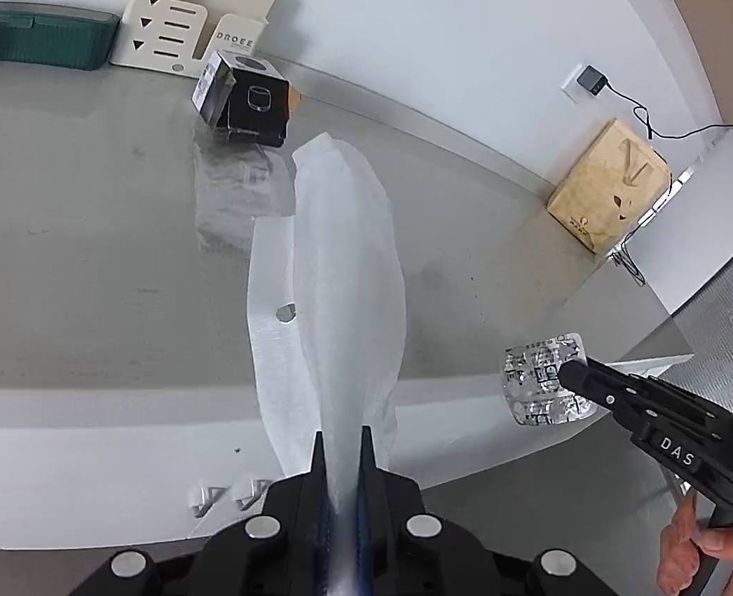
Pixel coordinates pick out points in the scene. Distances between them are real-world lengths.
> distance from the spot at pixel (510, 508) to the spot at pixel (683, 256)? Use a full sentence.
Between the spot at pixel (510, 508) and the spot at pixel (683, 256), the distance is 2.37 m.
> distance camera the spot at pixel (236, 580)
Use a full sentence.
The z-distance from the camera to the spot at pixel (236, 580) is 0.06 m.
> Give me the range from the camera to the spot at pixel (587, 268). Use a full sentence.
The spot at pixel (587, 268) lies at roughly 1.00 m from the camera.
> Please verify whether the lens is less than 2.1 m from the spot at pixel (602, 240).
Yep
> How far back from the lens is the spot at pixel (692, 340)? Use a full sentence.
The spot at pixel (692, 340) has a depth from the camera of 2.52 m.
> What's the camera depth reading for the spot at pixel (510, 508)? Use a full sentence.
In camera coordinates, the spot at pixel (510, 508) has a depth of 1.36 m.
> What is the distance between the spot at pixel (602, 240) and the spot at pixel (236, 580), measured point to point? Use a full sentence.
The segment joining the spot at pixel (602, 240) and the spot at pixel (236, 580) has a length of 1.23 m.
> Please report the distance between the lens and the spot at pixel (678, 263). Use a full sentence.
The camera depth at the spot at pixel (678, 263) is 2.55 m.
